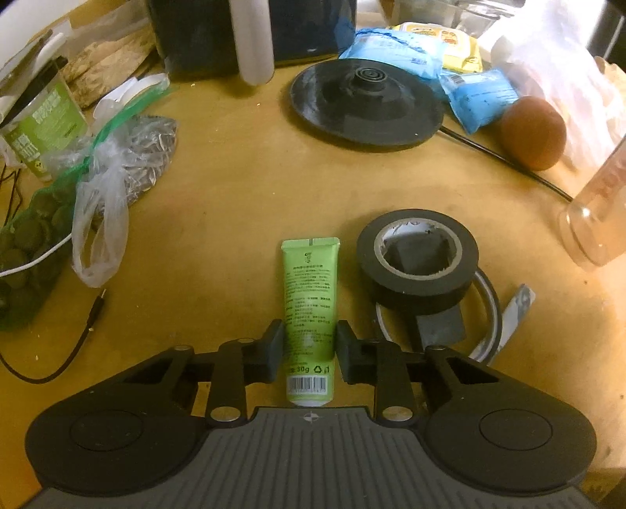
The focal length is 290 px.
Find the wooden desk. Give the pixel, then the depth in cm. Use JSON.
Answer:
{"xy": [234, 219], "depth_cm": 20.6}

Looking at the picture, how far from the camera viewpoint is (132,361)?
0.161 m

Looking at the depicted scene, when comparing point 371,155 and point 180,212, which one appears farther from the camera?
point 371,155

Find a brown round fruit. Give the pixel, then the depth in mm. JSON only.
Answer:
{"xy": [534, 132], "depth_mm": 197}

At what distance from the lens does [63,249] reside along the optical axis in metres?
0.179

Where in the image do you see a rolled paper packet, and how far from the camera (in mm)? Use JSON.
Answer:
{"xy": [516, 309], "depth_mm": 166}

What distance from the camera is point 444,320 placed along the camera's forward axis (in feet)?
0.515

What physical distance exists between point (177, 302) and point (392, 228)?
14.9 centimetres

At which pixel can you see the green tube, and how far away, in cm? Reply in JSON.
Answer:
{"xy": [310, 309], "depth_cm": 14.7}

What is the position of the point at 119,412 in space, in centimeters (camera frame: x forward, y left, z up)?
(5.3, 4.7, -3.8)

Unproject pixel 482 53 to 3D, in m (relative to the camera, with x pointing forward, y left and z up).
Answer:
(0.290, -0.254, 0.308)

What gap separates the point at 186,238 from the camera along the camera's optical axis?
0.653ft

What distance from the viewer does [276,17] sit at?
0.220 meters

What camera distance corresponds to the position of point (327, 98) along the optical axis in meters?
0.239

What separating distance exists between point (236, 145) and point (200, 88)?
129 mm

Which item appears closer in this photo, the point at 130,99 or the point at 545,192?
the point at 545,192

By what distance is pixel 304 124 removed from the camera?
247mm

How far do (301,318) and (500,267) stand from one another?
16.0 cm

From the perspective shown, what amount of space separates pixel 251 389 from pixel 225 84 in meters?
0.313

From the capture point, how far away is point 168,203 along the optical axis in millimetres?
212

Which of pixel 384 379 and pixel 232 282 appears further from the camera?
pixel 232 282
